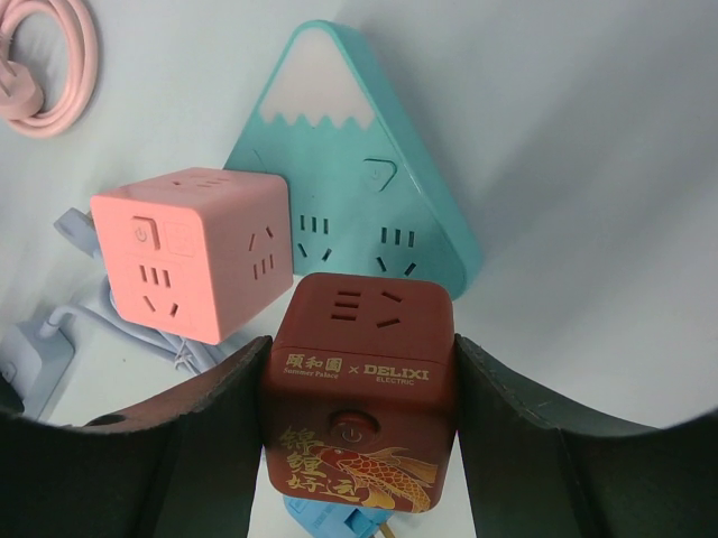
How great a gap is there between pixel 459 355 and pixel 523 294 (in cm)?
10.7

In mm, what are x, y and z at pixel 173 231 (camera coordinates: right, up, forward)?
(-74, 18, 168)

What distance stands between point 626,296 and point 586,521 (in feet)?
0.563

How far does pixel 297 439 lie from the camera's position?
12.6 cm

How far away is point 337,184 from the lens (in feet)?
0.665

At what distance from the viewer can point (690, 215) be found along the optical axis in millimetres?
189

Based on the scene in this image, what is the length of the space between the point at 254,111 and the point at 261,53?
0.064 metres

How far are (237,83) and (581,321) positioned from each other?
228 millimetres

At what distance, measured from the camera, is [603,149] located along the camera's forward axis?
196mm

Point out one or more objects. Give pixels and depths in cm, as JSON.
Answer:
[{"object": "dark red cube socket", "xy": [359, 392], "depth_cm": 11.4}, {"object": "teal mountain-shaped socket", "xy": [359, 189], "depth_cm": 20.0}, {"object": "pink cube socket", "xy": [191, 253], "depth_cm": 16.8}]

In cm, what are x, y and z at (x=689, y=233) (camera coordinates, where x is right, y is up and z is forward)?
(13.9, 2.0, 19.0)

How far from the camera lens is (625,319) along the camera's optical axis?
20.4cm

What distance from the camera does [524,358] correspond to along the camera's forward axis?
223 millimetres

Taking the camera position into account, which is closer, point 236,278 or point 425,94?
point 236,278

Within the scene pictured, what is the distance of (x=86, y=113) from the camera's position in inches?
11.83

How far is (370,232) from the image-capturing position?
20.5 centimetres
